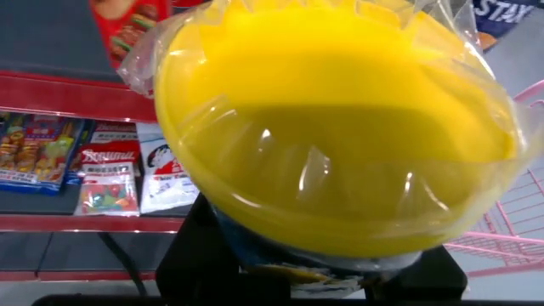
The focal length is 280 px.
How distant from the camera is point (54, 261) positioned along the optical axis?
884mm

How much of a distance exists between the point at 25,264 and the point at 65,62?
91.1cm

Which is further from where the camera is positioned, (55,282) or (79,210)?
(55,282)

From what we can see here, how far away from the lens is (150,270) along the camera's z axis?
92.6 cm

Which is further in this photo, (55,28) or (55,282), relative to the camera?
(55,282)

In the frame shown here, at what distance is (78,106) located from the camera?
0.283m

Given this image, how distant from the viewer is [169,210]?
641 mm

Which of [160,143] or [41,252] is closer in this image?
[160,143]

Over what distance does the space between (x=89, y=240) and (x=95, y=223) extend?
1.344 ft

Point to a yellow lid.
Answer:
[331,127]

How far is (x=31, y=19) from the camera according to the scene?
306 millimetres

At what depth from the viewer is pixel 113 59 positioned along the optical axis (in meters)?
0.271

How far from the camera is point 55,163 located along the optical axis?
2.018 ft

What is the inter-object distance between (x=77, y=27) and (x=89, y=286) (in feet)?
2.899

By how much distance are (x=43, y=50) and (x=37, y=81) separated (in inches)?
1.57

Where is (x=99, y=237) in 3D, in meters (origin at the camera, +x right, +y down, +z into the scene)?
(-0.578, 0.279, 0.939)

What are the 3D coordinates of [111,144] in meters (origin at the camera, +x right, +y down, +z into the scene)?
(-0.374, -0.023, 0.655)

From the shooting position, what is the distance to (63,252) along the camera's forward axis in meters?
0.899
